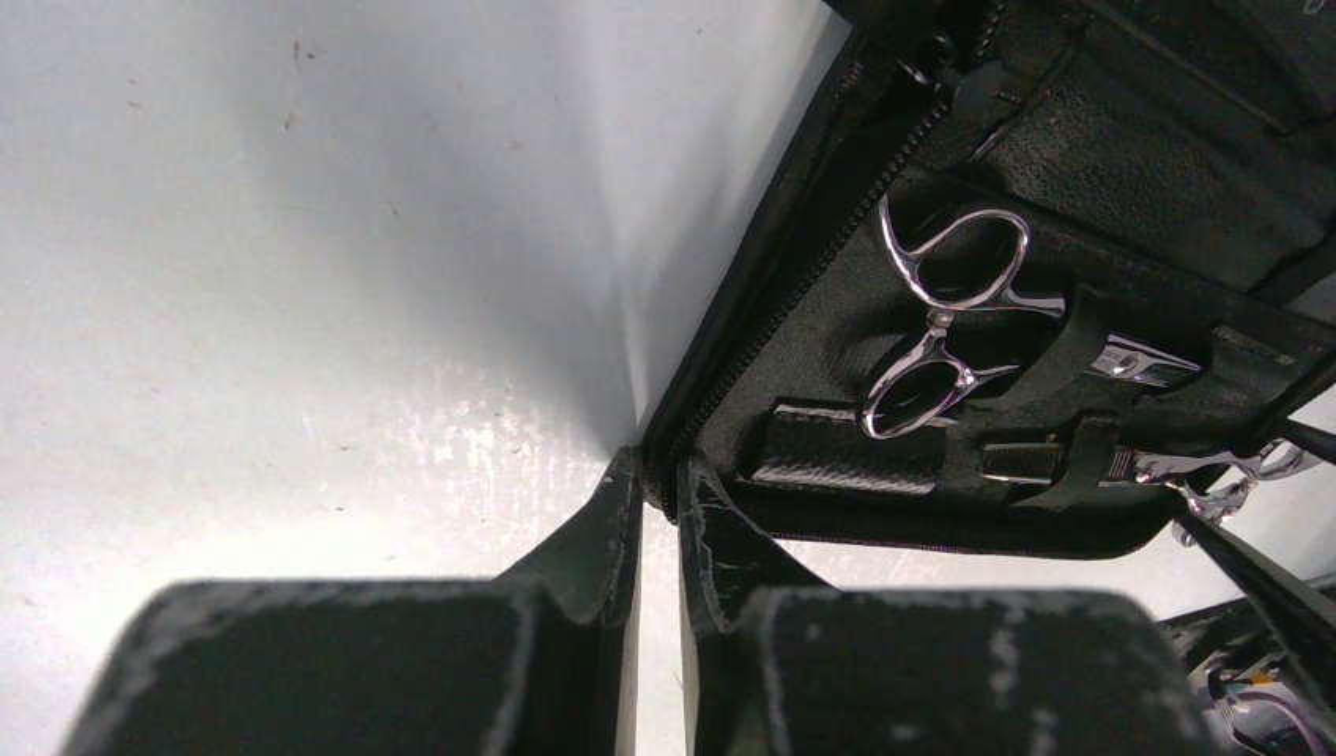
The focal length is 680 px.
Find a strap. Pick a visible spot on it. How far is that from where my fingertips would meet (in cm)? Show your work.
Where the fingertips would meet: pixel (665, 465), depth: about 14.9 cm
Strap: pixel (1092, 448), depth: about 18.9 cm
Ahead = object depth - fingertip depth = 18.9 - 14.9 = 4.0 cm
Right of the fingertips: about 12.0 cm
Down from the fingertips: about 0.0 cm
Total distance = sqrt(ahead^2 + right^2 + down^2) = sqrt(4.0^2 + 12.0^2 + 0.0^2) = 12.6 cm
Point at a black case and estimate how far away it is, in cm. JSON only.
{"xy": [1125, 118], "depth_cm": 12.3}
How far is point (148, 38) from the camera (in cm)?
8.1
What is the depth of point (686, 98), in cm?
10.6
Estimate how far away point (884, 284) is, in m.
0.13
